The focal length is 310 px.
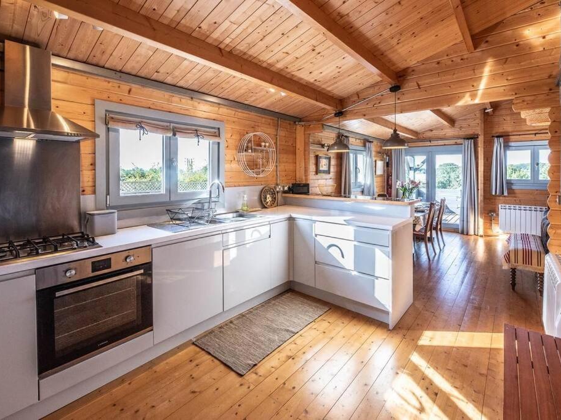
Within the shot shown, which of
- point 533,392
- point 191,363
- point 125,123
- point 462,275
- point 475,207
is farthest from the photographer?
point 475,207

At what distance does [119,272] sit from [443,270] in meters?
4.15

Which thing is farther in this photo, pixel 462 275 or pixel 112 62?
pixel 462 275

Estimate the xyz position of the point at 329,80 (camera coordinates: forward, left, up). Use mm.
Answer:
(3683, -602, 1567)

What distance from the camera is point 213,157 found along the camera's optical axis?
3564mm

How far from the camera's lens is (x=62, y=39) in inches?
87.0

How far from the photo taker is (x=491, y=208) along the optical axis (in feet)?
22.0

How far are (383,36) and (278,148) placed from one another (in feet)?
6.46

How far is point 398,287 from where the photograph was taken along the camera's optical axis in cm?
286

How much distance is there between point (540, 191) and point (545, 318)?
17.0 feet

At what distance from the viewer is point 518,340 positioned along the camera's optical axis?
1698 mm

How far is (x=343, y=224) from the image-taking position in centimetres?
302

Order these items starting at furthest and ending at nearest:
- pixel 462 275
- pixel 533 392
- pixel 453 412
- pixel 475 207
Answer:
pixel 475 207, pixel 462 275, pixel 453 412, pixel 533 392

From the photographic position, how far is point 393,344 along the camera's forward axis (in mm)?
2508

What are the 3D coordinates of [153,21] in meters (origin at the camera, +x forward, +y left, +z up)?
(2.18, 0.89, 1.32)

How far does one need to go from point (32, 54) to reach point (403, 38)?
10.3 feet

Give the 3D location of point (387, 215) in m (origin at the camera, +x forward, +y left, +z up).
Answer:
(3.36, -1.19, -0.06)

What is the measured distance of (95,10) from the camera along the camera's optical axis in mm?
1883

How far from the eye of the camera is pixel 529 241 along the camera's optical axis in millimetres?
3714

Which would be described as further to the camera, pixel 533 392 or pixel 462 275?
pixel 462 275

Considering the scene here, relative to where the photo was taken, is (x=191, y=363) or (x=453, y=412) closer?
(x=453, y=412)

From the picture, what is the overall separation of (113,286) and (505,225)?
7339mm

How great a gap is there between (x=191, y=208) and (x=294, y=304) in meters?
1.52
